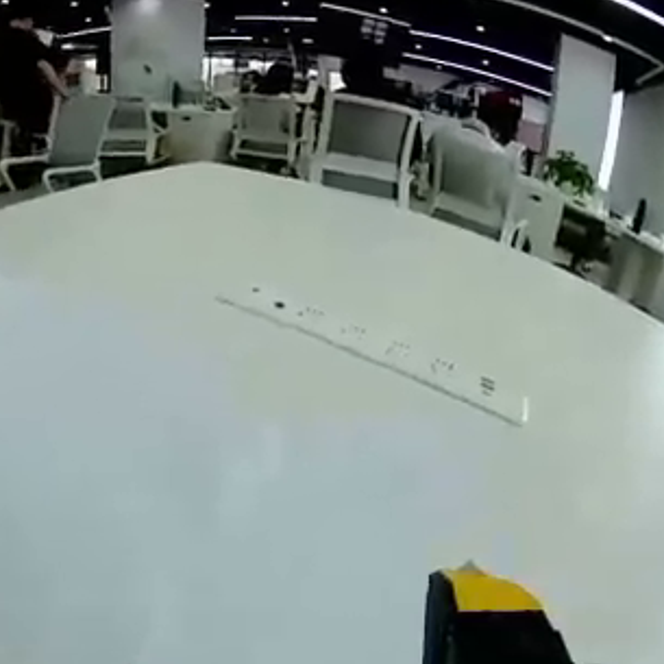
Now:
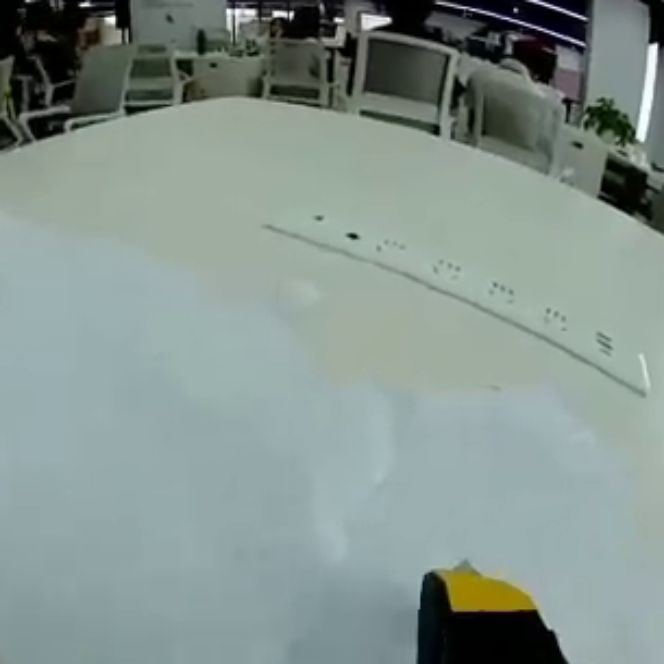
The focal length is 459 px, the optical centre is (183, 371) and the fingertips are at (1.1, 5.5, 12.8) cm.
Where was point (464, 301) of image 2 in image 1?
[368, 359]
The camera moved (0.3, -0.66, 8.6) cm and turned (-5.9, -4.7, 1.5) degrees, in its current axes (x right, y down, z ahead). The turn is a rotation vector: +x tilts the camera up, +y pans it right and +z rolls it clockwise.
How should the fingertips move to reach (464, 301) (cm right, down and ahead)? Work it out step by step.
In image 1: (368, 359)
Lens distortion: too large to triangulate
Depth ≈ 23.8 cm
Right of the camera ≈ 17.0 cm
Down from the camera ≈ -4.3 cm
Offset = (right, down, depth) − fingertips = (17.0, -4.3, 23.8) − (1.1, 5.5, 12.8) = (15.9, -9.8, 11.0) cm
Is that point where the fingertips would close? no
